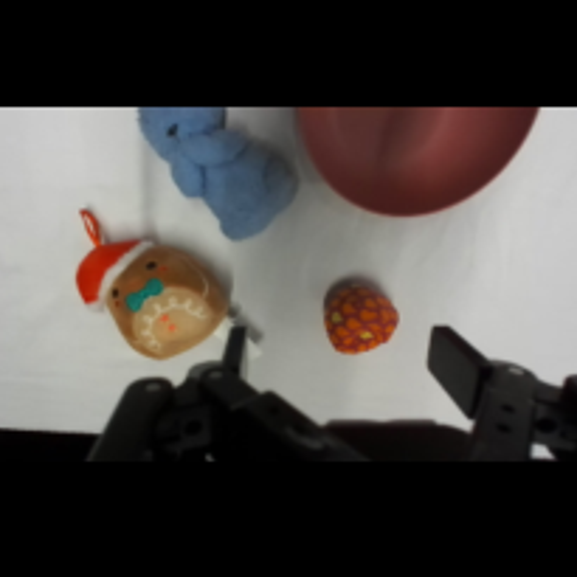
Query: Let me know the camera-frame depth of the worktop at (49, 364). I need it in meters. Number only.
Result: 0.392
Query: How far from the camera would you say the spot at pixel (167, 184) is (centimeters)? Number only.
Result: 32.3
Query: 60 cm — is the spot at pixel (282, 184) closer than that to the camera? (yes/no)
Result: yes
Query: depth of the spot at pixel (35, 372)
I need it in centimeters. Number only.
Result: 39.6
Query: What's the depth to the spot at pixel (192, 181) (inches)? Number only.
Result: 10.5
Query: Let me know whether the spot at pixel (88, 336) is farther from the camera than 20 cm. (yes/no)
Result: yes
